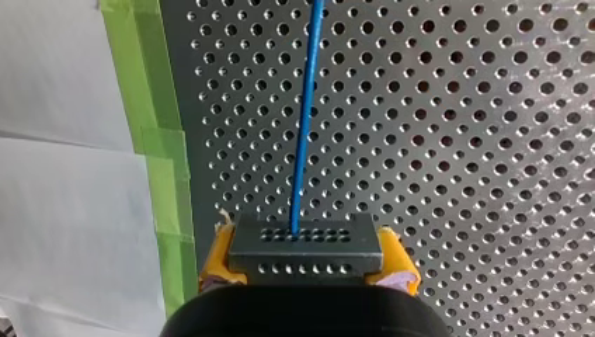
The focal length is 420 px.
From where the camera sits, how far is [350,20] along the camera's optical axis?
29.3cm

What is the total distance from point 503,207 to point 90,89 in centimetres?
35.2

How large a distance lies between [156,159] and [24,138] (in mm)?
142

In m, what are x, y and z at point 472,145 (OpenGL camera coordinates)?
(0.128, 0.026, -0.314)

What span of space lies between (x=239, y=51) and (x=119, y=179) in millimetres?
177

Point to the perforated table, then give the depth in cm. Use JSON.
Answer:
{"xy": [455, 141], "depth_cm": 31.2}

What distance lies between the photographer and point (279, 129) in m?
0.340

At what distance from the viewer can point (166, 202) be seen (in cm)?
39.7

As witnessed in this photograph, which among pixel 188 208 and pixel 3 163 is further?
pixel 3 163

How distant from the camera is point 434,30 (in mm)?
284

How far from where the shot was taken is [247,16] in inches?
12.11

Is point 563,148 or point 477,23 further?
point 563,148

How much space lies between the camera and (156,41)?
33.1 centimetres

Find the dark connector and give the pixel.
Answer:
(305,246)

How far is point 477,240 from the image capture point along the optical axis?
0.343 metres

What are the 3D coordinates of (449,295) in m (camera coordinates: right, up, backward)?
(0.133, -0.102, -0.374)

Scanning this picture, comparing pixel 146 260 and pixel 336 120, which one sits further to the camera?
pixel 146 260

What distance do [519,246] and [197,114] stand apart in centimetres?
28.1

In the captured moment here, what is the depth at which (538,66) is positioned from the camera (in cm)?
28.0

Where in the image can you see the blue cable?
(303, 120)
